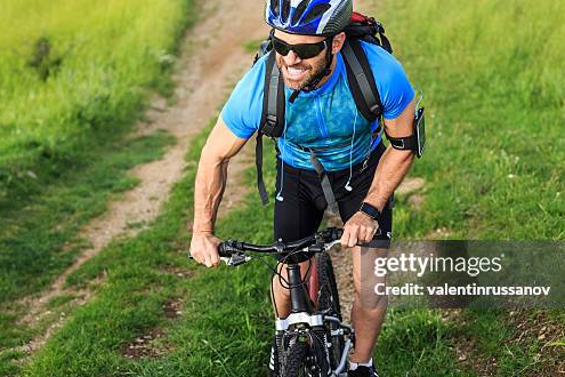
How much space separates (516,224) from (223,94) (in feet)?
33.4

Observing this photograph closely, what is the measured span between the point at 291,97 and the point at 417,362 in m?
2.65

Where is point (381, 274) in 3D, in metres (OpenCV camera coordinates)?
(0.68, 0.59, 4.80)

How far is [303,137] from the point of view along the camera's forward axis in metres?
4.50

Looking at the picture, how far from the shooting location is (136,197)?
433 inches

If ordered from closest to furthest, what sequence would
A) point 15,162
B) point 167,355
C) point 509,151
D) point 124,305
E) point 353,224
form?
point 353,224 < point 167,355 < point 124,305 < point 509,151 < point 15,162

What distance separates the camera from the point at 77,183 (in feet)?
37.9

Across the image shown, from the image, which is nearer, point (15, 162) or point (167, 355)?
point (167, 355)

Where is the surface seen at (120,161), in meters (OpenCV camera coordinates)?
(-2.90, -0.48, 12.59)

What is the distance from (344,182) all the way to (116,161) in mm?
8563

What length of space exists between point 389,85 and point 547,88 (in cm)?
784

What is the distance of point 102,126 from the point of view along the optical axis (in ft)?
46.2

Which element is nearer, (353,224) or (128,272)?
(353,224)

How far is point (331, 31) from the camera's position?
13.2 feet

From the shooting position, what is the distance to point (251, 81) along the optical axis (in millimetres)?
4275

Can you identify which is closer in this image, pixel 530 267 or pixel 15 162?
pixel 530 267

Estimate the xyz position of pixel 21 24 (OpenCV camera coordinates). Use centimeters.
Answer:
(-673, -422, 1823)

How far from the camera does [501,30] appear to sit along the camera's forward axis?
14317mm

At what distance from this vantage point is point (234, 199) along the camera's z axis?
1016cm

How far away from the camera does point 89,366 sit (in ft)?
19.2

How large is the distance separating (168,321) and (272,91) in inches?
134

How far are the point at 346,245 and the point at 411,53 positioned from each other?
1258 centimetres

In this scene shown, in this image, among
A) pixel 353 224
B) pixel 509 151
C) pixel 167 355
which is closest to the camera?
pixel 353 224
